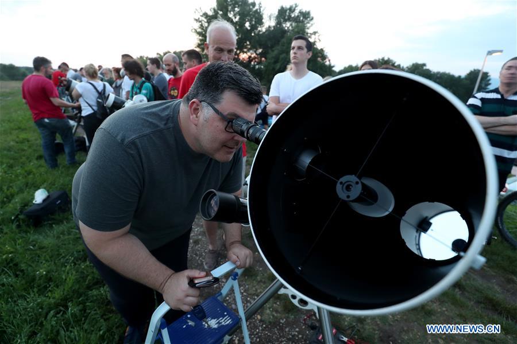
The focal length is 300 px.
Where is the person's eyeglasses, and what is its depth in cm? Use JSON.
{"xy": [222, 116], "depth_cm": 88.5}
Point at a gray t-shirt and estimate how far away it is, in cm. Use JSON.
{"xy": [147, 175], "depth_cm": 92.9}
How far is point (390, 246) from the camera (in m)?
0.64
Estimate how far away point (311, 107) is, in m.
0.64
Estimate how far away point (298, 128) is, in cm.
65.8
